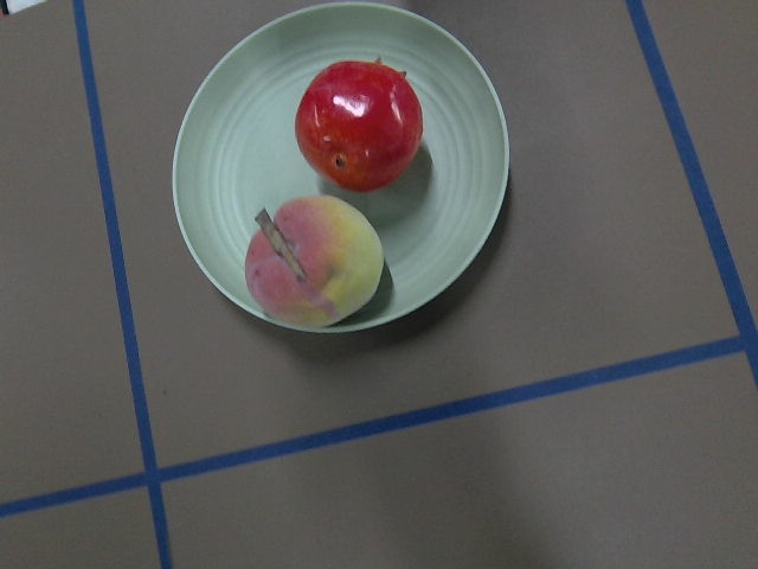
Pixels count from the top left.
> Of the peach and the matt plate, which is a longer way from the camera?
matt plate
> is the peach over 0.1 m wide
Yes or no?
No
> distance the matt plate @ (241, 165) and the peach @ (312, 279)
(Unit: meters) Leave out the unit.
0.14
